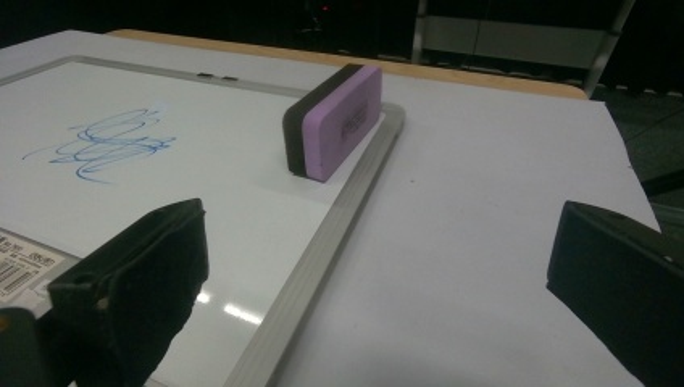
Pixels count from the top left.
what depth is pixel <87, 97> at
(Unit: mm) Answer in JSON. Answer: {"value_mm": 365}
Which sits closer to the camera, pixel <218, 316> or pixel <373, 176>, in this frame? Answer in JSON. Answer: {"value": "pixel <218, 316>"}
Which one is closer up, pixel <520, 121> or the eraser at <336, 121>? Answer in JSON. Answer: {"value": "eraser at <336, 121>"}
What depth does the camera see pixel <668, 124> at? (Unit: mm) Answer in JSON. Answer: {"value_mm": 1590}
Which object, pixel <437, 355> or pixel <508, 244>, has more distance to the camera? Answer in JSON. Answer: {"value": "pixel <508, 244>"}
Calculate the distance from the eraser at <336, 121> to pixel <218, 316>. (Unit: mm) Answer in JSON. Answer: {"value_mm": 140}
